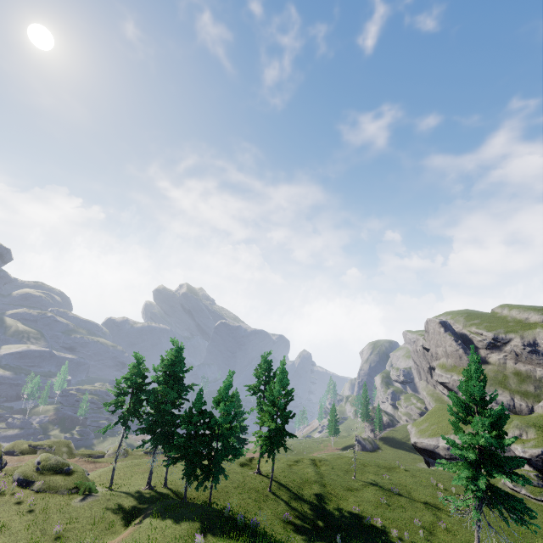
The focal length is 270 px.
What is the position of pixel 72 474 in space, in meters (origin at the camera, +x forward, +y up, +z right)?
(25.27, -18.91, -18.51)

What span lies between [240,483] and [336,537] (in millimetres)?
10778

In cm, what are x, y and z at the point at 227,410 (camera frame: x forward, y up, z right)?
(2395, -1224, -385)

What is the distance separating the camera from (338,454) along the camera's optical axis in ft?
205

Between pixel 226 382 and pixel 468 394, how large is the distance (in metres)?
20.1

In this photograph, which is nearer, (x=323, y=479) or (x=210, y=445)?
(x=210, y=445)

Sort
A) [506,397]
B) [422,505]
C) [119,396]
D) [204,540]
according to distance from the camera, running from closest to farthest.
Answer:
[204,540]
[119,396]
[422,505]
[506,397]

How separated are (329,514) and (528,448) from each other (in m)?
31.6

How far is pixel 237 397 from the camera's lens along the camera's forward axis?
4634 centimetres

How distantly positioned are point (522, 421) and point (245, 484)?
4332 centimetres

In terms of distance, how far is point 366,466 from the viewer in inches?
1487

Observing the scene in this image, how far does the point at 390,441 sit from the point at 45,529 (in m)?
75.3

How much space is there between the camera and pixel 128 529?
1950 centimetres

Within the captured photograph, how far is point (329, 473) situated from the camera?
3447cm

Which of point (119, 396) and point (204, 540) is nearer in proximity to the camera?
point (204, 540)

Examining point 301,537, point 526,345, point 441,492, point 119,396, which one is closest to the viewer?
point 301,537

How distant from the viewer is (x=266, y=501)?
2656cm

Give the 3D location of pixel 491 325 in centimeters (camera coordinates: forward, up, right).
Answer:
(6619, -1313, 5367)

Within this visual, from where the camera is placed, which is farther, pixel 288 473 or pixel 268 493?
pixel 288 473

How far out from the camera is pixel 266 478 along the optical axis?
3069 centimetres

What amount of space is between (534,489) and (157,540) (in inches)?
1736

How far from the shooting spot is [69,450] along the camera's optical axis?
5122 centimetres

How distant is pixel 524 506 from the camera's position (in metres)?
17.0
